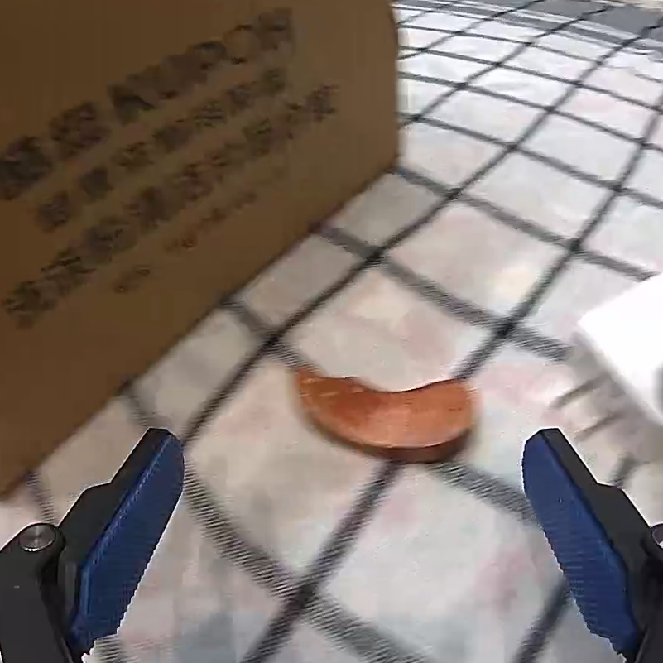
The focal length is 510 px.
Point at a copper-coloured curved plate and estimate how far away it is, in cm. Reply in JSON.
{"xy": [425, 423], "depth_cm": 13.5}
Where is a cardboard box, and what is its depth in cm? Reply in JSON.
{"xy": [16, 165], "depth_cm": 10.2}
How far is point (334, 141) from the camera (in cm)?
19.4
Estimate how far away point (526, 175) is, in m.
0.223
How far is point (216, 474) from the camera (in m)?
0.141
